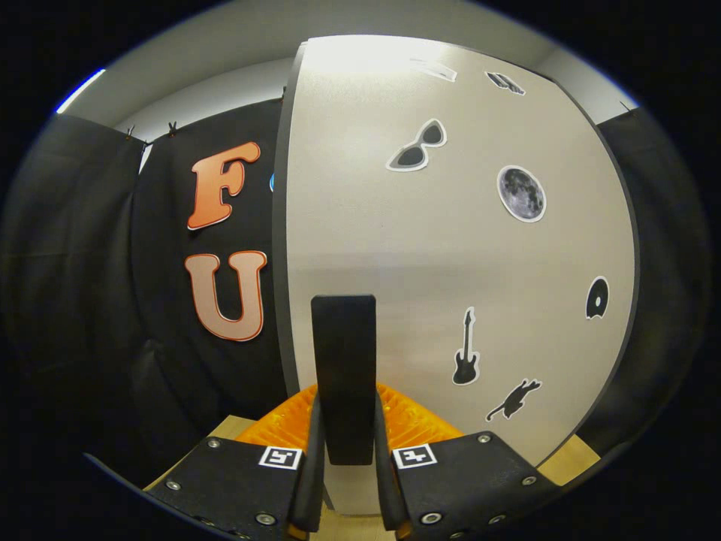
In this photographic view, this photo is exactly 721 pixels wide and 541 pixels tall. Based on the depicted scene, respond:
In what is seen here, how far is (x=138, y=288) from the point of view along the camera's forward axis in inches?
17.78

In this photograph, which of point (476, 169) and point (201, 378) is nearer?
point (476, 169)

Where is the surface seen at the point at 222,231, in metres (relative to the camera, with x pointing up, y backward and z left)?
(0.102, -0.465, 0.305)

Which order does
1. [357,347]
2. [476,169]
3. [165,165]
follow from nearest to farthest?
[357,347] → [476,169] → [165,165]

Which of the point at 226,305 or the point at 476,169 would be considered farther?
the point at 226,305

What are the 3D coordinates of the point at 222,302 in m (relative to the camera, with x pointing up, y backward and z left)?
(-0.083, -0.484, 0.317)

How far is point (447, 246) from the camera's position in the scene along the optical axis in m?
0.146

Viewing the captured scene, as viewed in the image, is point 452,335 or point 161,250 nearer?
point 452,335

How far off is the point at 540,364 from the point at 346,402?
16.8 cm

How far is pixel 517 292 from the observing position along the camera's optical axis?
146 mm

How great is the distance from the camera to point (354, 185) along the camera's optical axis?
14.7 cm

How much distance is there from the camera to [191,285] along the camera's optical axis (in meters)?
0.470

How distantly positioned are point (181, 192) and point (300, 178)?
51.6cm

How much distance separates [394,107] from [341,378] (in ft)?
0.672

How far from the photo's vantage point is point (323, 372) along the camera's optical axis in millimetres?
101

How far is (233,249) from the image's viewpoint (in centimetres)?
47.3

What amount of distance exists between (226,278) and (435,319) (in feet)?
1.573

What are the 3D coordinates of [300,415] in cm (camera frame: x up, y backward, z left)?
(-7.8, -9.2, 2.7)

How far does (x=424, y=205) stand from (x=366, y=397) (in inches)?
5.13

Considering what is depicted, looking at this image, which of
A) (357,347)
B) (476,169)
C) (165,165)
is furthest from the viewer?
(165,165)

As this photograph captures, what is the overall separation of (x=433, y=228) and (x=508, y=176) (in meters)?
0.080

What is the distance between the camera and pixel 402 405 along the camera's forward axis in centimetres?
10.2

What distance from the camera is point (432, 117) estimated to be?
0.142 meters
